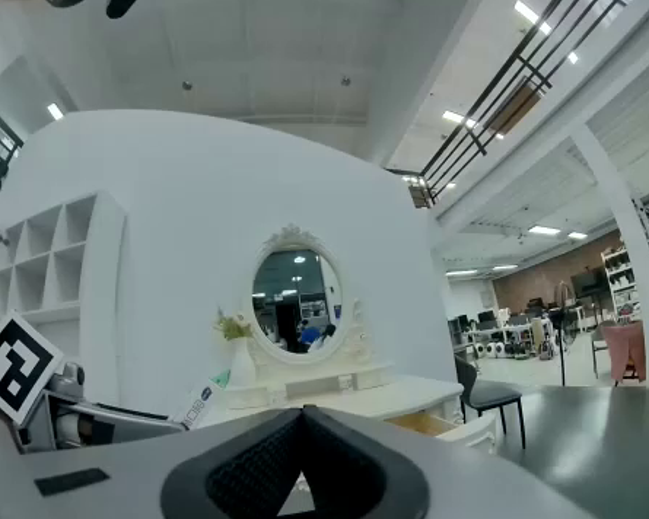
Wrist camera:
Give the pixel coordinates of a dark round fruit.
I don't see a dark round fruit.
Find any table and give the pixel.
<337, 400>
